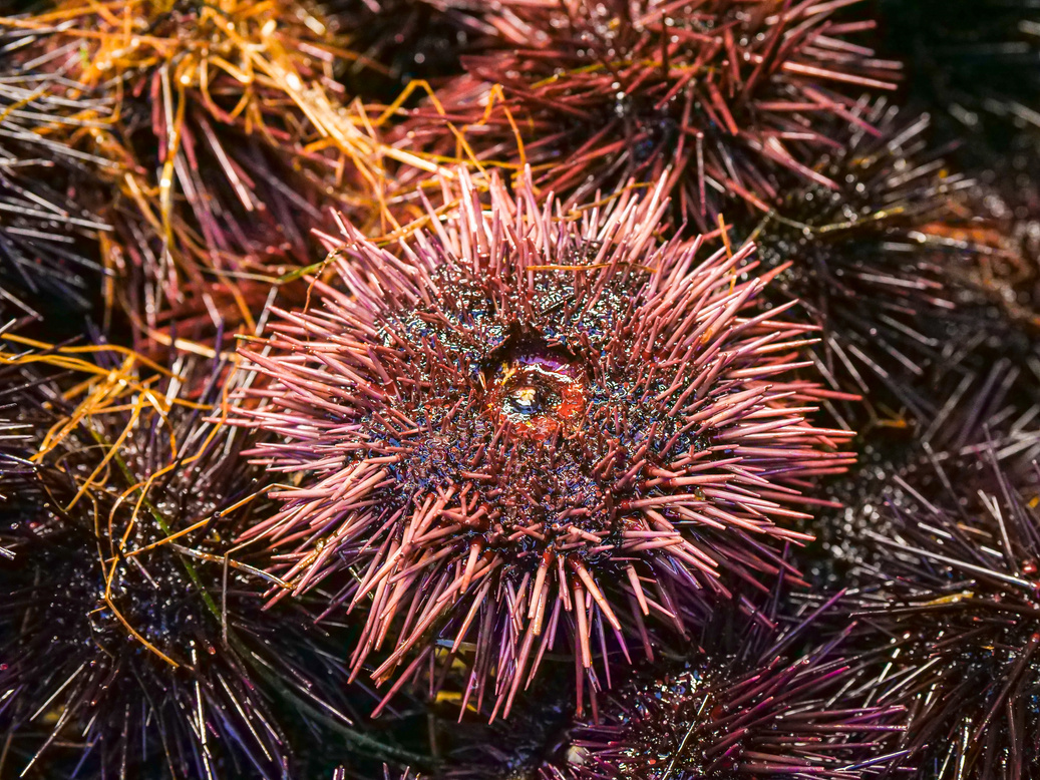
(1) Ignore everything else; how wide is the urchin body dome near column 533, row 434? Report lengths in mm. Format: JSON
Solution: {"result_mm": 115}
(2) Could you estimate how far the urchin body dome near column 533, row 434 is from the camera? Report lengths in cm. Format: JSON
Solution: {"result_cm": 26.1}
